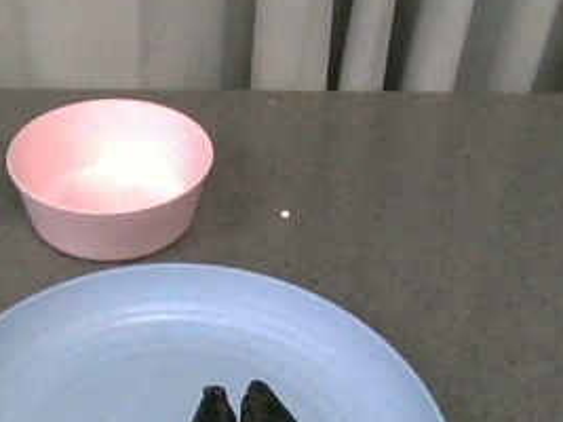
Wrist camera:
Prompt: Which one is more in the foreground, pixel column 559, row 385 or pixel column 391, row 212?
Response: pixel column 559, row 385

Prompt: i need the depth for pixel column 521, row 239
I need it in millimetres. Just the number.
Response: 525

Prompt: please estimate depth for pixel column 66, row 66
I need it in millimetres. Just the number.
Response: 616

Prompt: Say whether pixel column 365, row 330 sits closer to the lens than pixel column 192, row 256 does. Return a boolean.
Response: True

